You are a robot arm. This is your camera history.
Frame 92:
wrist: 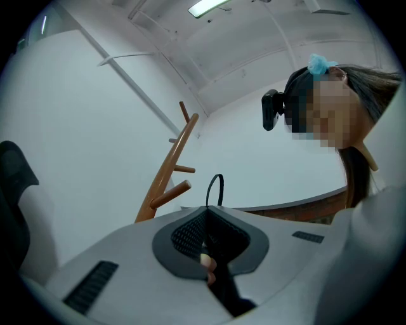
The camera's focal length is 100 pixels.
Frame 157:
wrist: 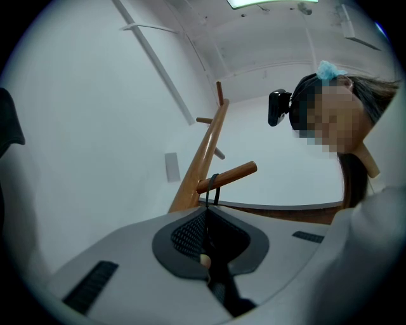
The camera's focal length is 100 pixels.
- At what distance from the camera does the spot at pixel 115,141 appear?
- 436 millimeters
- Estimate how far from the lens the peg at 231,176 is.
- 131 millimeters
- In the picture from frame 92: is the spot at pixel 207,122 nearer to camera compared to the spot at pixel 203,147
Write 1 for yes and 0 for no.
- 0
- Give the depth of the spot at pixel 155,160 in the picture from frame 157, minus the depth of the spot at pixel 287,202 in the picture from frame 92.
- 353 millimeters
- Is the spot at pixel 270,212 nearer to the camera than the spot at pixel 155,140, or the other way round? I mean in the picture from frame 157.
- the spot at pixel 270,212
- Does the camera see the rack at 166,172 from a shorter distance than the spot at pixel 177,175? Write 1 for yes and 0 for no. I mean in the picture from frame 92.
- 1
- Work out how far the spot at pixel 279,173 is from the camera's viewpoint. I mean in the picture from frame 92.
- 415 millimeters
